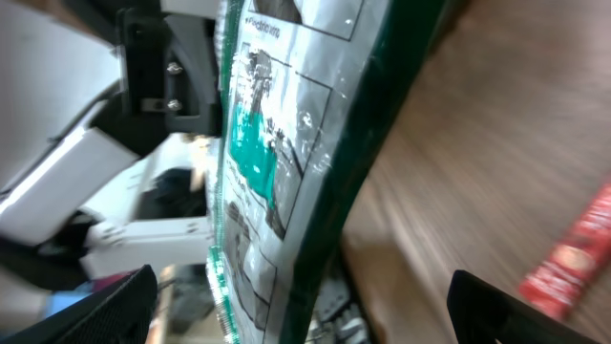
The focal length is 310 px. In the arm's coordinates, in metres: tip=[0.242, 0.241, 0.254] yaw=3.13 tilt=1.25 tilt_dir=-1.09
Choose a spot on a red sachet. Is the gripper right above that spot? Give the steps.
Red sachet: pixel (552, 286)
Where the gripper would land: (604, 334)
Offset right in the image ≈ -0.015 m
Offset up in the image ≈ 0.035 m
Image right, in the arm's axes = (cos(yaw), sin(yaw)) = (cos(3.13), sin(3.13)) = (-1.000, 0.012)
Image up, in the arm's axes = (-sin(yaw), cos(yaw)) = (-0.012, -1.000)
Move = offset right · image right + offset up · image up = -0.015 · (-1.000, 0.012) + 0.035 · (-0.012, -1.000) = (0.015, -0.035) m
Target = tip + move = (0.242, 0.241) + (0.015, -0.035) = (0.257, 0.206) m
Distance to move = √(0.015² + (-0.035)²) = 0.038 m
Lined up (within 0.02 m)? 0.038 ≥ 0.02, so no
